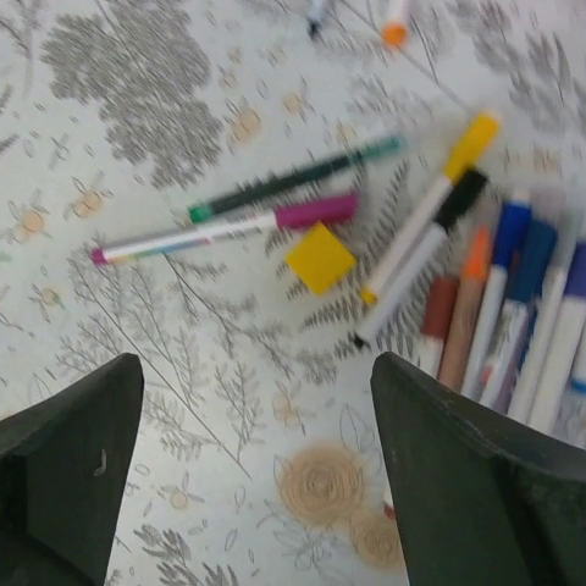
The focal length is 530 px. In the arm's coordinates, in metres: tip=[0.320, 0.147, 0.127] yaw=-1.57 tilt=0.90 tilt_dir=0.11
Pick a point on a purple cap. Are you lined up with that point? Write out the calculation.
Purple cap: at (331, 210)
Going straight down, the gripper lands at: (292, 338)
Gap right in the picture ~ 0.020 m
Gap up in the picture ~ 0.064 m
Picture right, in the arm's axes = (cos(yaw), sin(yaw)) = (cos(-1.57), sin(-1.57)) = (0.001, -1.000)
Picture up, in the arm's axes = (-sin(yaw), cos(yaw)) = (1.000, 0.001)
Move = gap right * picture right + gap up * picture up = 0.020 * (0.001, -1.000) + 0.064 * (1.000, 0.001) = (0.064, -0.020) m
Target = tip + move = (0.320, 0.147) + (0.064, -0.020) = (0.384, 0.127) m
Distance to move = sqrt(0.064**2 + (-0.020)**2) = 0.067 m
Lined up (within 0.02 m)? 0.067 >= 0.02, so no
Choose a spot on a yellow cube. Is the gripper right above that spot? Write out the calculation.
Yellow cube: at (320, 261)
Going straight down, the gripper lands at: (292, 338)
Gap right in the picture ~ 0.015 m
Gap up in the picture ~ 0.037 m
Picture right, in the arm's axes = (cos(yaw), sin(yaw)) = (cos(-1.57), sin(-1.57)) = (0.001, -1.000)
Picture up, in the arm's axes = (-sin(yaw), cos(yaw)) = (1.000, 0.001)
Move = gap right * picture right + gap up * picture up = 0.015 * (0.001, -1.000) + 0.037 * (1.000, 0.001) = (0.037, -0.015) m
Target = tip + move = (0.320, 0.147) + (0.037, -0.015) = (0.357, 0.132) m
Distance to move = sqrt(0.037**2 + (-0.015)**2) = 0.040 m
Lined up (within 0.02 m)? 0.040 >= 0.02, so no
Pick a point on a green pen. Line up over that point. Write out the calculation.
Green pen: at (259, 189)
Going straight down, the gripper lands at: (292, 338)
Gap right in the picture ~ -0.017 m
Gap up in the picture ~ 0.077 m
Picture right, in the arm's axes = (cos(yaw), sin(yaw)) = (cos(-1.57), sin(-1.57)) = (0.001, -1.000)
Picture up, in the arm's axes = (-sin(yaw), cos(yaw)) = (1.000, 0.001)
Move = gap right * picture right + gap up * picture up = -0.017 * (0.001, -1.000) + 0.077 * (1.000, 0.001) = (0.077, 0.017) m
Target = tip + move = (0.320, 0.147) + (0.077, 0.017) = (0.397, 0.164) m
Distance to move = sqrt(0.077**2 + 0.017**2) = 0.079 m
Lined up already (within 0.02 m)? 0.079 >= 0.02, so no
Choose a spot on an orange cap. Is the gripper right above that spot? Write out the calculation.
Orange cap: at (479, 256)
Going straight down, the gripper lands at: (292, 338)
Gap right in the picture ~ 0.092 m
Gap up in the picture ~ 0.040 m
Picture right, in the arm's axes = (cos(yaw), sin(yaw)) = (cos(-1.57), sin(-1.57)) = (0.001, -1.000)
Picture up, in the arm's axes = (-sin(yaw), cos(yaw)) = (1.000, 0.001)
Move = gap right * picture right + gap up * picture up = 0.092 * (0.001, -1.000) + 0.040 * (1.000, 0.001) = (0.040, -0.092) m
Target = tip + move = (0.320, 0.147) + (0.040, -0.092) = (0.360, 0.055) m
Distance to move = sqrt(0.040**2 + (-0.092)**2) = 0.100 m
Lined up (within 0.02 m)? 0.100 >= 0.02, so no
